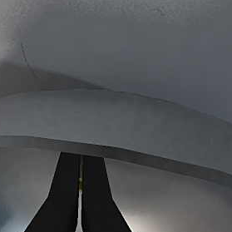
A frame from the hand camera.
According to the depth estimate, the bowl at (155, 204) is 13 centimeters from the camera.
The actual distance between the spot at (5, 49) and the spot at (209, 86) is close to 6 centimeters.
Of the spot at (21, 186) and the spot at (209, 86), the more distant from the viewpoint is the spot at (21, 186).
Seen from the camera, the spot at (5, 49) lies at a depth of 7 centimeters.
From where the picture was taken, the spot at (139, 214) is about 13 centimeters away.
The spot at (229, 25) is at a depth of 6 centimeters.
